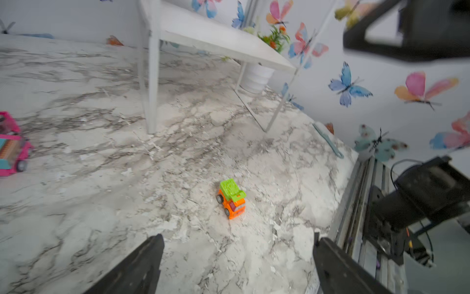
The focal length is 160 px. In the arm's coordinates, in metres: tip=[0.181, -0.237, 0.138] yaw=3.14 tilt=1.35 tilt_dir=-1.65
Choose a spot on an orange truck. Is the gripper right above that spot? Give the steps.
Orange truck: pixel (230, 196)
Spot straight below the gripper: below the image
Offset right in the image ≈ 0.024 m
Offset up in the image ≈ 0.096 m
Image right, in the arm's axes = (cos(yaw), sin(yaw)) = (cos(3.14), sin(3.14)) = (-1.000, 0.002)
Image up, in the arm's axes = (-sin(yaw), cos(yaw)) = (-0.002, -1.000)
Move = offset right × image right + offset up × image up = 0.024 × (-1.000, 0.002) + 0.096 × (-0.002, -1.000) = (-0.024, -0.096) m
Target = tip + move = (0.181, -0.237) + (-0.024, -0.096) = (0.157, -0.333) m
Length of the move = √((-0.024)² + (-0.096)²) = 0.099 m
Lined up (within 0.02 m)? 0.099 ≥ 0.02, so no
